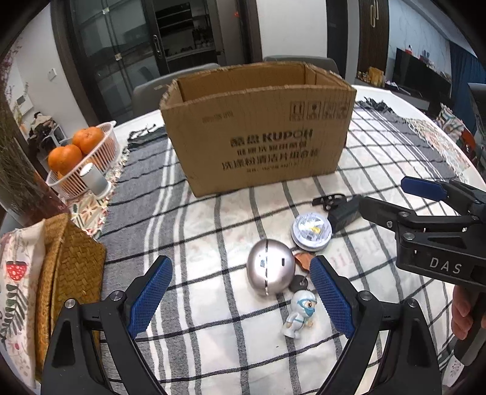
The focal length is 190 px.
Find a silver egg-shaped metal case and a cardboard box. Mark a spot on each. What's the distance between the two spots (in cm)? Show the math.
Silver egg-shaped metal case: at (270, 263), depth ≈ 17.8 cm
Cardboard box: at (257, 124), depth ≈ 19.1 cm
Offset in the image plane ≈ 14.8 cm
Depth offset = 19.1 - 17.8 = 1.3 cm
Straight-line distance = sqrt(offset in the image plane^2 + depth offset^2) = sqrt(14.8^2 + 1.3^2) = 14.9 cm
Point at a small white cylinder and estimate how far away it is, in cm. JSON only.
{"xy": [90, 173], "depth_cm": 27.5}
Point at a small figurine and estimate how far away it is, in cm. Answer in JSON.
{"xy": [302, 303], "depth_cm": 15.3}
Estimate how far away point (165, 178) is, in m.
0.319
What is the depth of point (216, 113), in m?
0.173
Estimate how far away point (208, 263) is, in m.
0.215
